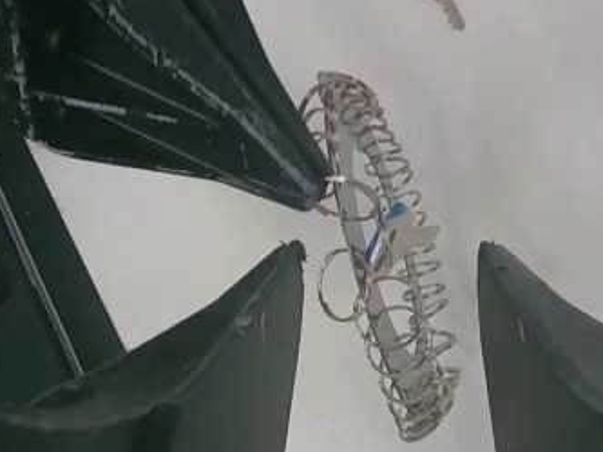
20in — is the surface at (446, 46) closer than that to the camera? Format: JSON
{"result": true}
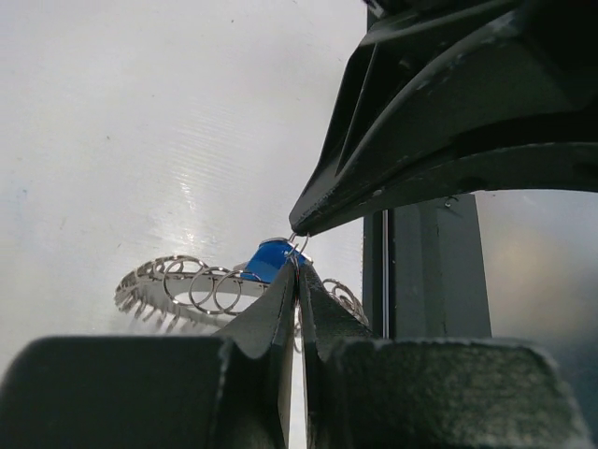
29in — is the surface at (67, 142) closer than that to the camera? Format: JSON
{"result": true}
